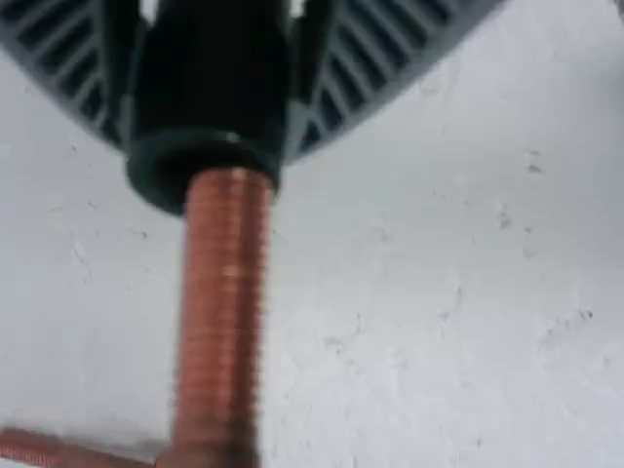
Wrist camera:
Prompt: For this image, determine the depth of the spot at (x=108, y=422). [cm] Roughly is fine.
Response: Maybe 21 centimeters.

